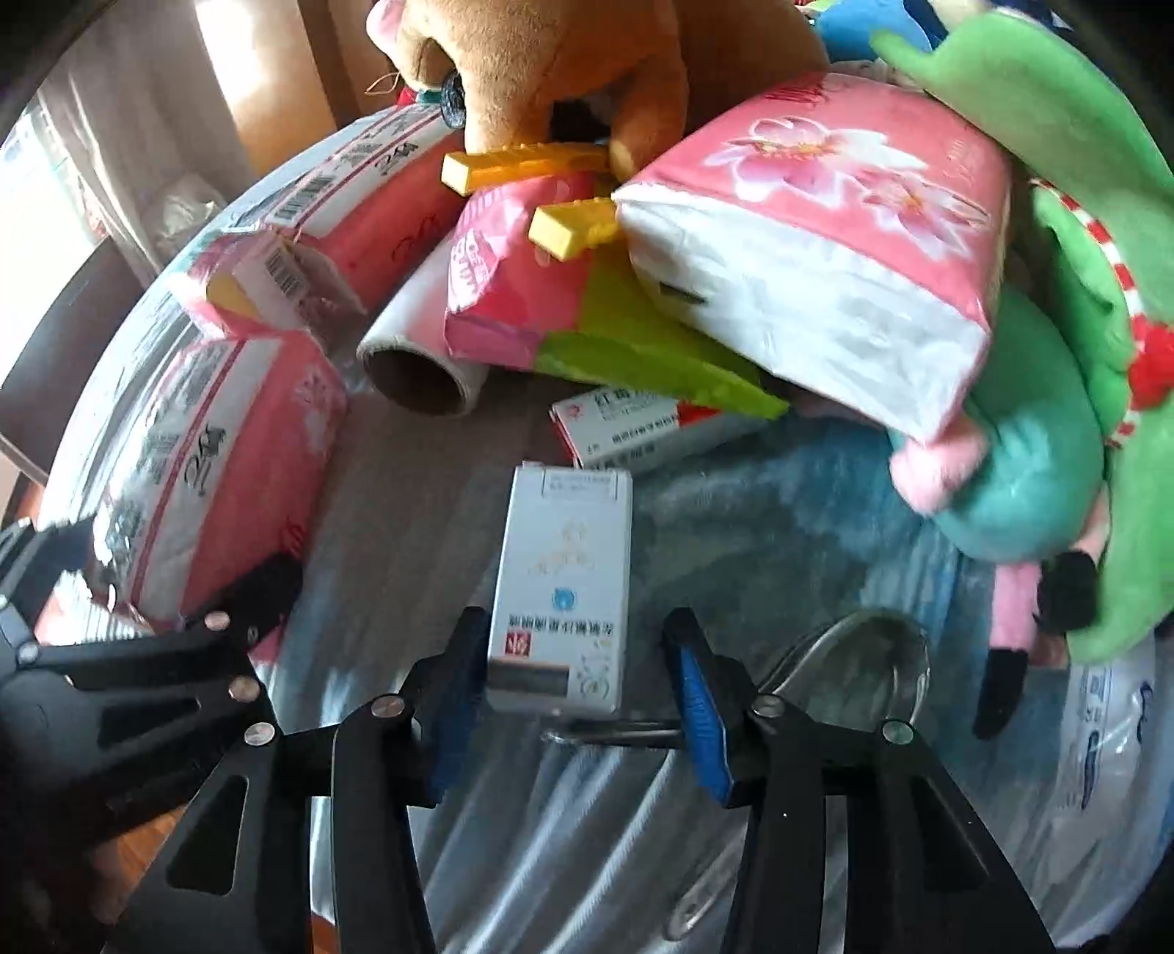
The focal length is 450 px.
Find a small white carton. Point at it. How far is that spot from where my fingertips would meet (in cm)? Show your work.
Where the fingertips would meet: at (584, 619), depth ≈ 12.9 cm
Small white carton: at (560, 604), depth ≈ 9.9 cm
Forward = object depth − fingertip depth = 9.9 − 12.9 = -3.0 cm
Right of the fingertips ≈ -0.6 cm
Down from the fingertips ≈ -1.2 cm
Straight-line distance = √(forward² + right² + down²) = √((-3.0)² + (-0.6)² + (-1.2)²) = 3.3 cm
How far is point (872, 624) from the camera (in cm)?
10.7
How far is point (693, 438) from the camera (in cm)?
12.8
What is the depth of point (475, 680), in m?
0.093
